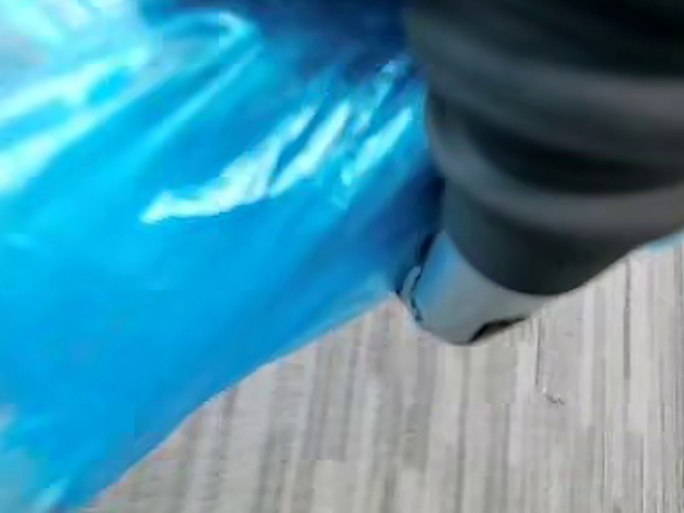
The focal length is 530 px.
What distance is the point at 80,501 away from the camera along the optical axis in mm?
120

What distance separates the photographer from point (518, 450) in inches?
28.46

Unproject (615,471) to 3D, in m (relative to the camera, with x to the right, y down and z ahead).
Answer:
(0.422, 0.330, 0.802)

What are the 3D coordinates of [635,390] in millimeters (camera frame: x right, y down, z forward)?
(484, 220, 864)

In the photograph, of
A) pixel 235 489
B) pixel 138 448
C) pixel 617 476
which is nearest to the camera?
pixel 138 448

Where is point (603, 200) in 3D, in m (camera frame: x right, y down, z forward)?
(0.030, -0.006, 0.061)

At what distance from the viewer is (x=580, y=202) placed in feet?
0.203

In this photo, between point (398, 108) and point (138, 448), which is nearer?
point (398, 108)

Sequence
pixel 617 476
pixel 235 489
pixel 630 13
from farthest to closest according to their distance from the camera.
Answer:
pixel 617 476 > pixel 235 489 > pixel 630 13

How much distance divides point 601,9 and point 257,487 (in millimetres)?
581

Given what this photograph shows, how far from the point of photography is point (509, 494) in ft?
2.297

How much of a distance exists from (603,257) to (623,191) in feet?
0.037

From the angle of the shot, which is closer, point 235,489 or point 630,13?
point 630,13

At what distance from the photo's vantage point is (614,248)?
66mm

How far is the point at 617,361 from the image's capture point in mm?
859

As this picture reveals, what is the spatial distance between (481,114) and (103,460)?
0.316ft

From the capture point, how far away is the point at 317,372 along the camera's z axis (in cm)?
60.9

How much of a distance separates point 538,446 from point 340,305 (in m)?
0.747

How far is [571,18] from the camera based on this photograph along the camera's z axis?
49 mm

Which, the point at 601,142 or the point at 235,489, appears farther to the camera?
the point at 235,489

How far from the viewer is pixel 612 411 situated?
82.6 cm

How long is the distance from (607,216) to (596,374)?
87.3 cm
